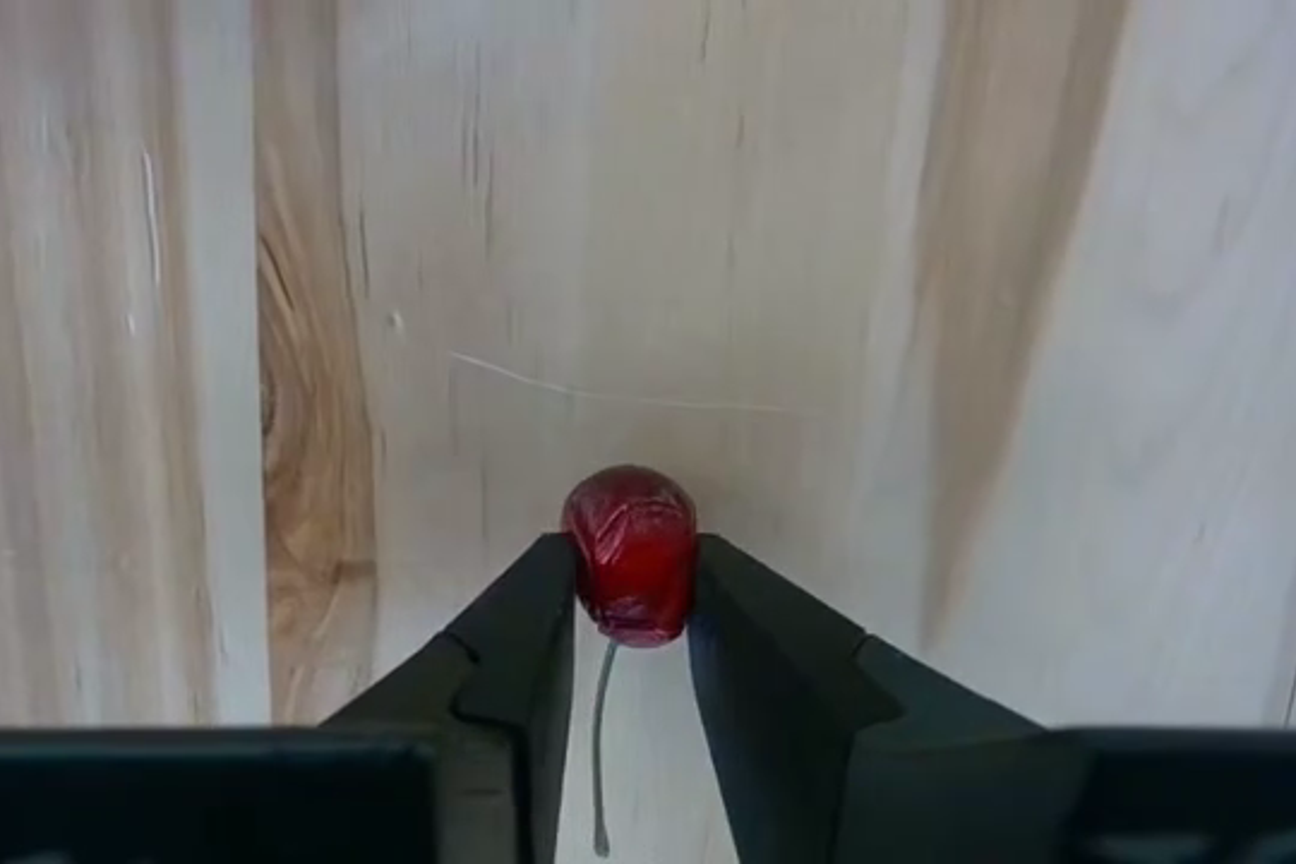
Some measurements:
How far away does the red cherry seen at column 627, row 512 sit from the point where this was shot?
3.7 inches

How long does the red cherry seen at column 627, row 512 measure from end to end?
0.9 inches

Quick check: width of the red cherry seen at column 627, row 512?
0.5 inches

